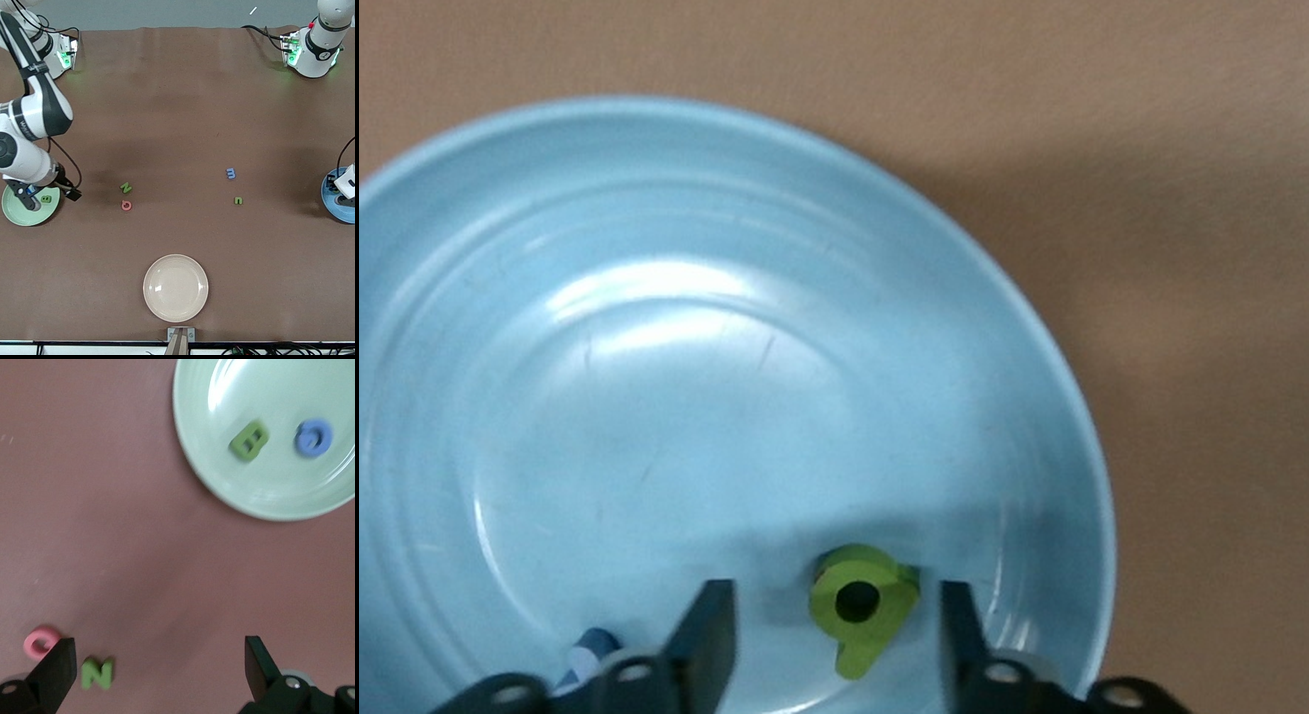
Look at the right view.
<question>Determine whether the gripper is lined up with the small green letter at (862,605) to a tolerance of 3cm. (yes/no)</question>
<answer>yes</answer>
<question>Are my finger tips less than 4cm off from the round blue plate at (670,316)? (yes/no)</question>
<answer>no</answer>
